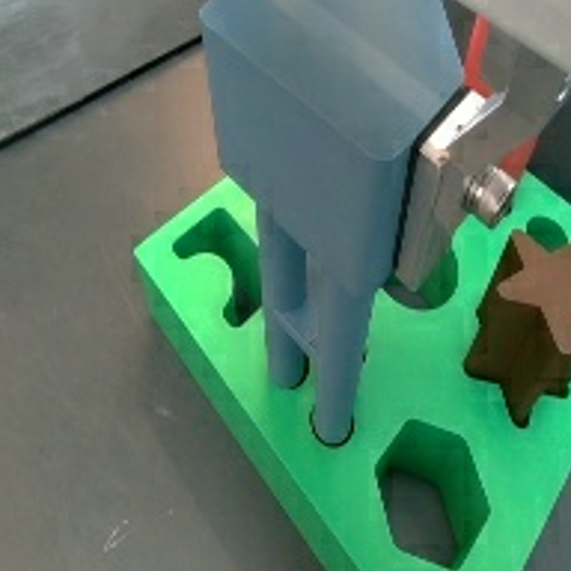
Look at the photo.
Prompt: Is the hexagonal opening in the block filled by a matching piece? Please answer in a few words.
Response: No, it is empty.

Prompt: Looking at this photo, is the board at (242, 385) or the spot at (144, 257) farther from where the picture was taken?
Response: The spot at (144, 257)

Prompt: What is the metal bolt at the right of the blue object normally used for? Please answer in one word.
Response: Fastening

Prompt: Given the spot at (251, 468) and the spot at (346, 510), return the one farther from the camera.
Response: The spot at (251, 468)

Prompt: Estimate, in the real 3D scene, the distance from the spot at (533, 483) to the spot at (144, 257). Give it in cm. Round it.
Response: About 22 cm

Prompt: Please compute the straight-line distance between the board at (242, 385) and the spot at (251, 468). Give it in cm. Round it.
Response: About 5 cm

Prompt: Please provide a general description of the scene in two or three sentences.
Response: A green block with several shaped openings rests on a grey surface. A blue object with two round prongs is positioned with its prongs at two round holes in the block, and a metallic part with a bolt is beside it. A brown star-shaped piece sits in or above another opening at the right.

